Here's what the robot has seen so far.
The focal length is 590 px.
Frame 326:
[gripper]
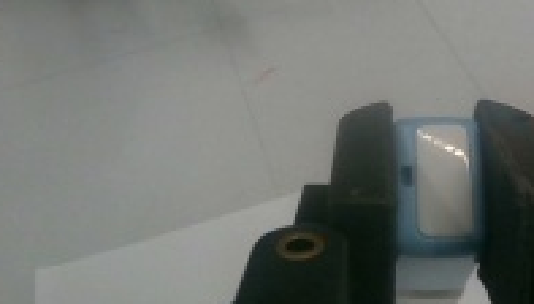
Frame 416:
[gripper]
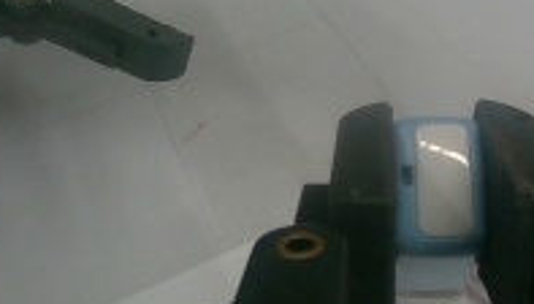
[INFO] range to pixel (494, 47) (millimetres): 260
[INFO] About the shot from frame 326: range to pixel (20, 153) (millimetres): 260
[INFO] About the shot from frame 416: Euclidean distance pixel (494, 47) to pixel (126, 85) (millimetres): 175
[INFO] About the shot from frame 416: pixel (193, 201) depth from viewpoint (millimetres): 241
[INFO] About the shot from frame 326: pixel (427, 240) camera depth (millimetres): 87
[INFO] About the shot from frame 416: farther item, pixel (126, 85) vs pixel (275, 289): pixel (126, 85)
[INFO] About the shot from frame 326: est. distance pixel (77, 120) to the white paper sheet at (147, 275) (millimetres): 86
